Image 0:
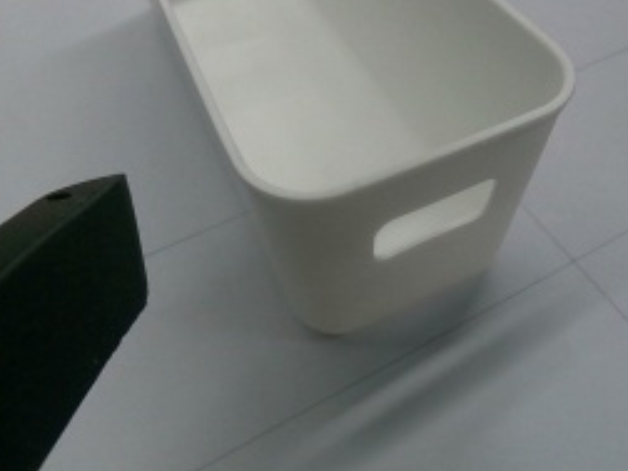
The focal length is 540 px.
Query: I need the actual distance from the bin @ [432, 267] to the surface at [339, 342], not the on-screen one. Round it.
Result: 5 cm
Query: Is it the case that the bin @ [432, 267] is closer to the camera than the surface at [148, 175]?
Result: yes
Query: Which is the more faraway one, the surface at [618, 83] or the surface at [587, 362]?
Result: the surface at [618, 83]
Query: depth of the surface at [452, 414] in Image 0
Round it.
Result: 18 cm
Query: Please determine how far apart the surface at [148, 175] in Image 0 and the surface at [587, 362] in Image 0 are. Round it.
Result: 21 cm
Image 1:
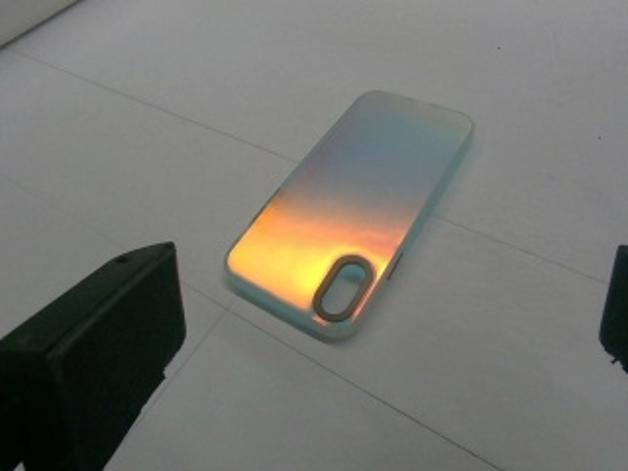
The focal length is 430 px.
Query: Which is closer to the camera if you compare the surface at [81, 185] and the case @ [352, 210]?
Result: the case @ [352, 210]
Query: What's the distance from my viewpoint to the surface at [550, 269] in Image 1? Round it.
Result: 19 cm
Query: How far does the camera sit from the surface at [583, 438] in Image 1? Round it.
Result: 15 cm
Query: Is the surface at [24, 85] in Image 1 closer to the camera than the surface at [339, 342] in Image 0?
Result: no
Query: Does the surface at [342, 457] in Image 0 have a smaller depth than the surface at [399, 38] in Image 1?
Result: yes
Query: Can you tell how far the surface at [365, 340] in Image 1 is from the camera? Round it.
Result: 19 cm
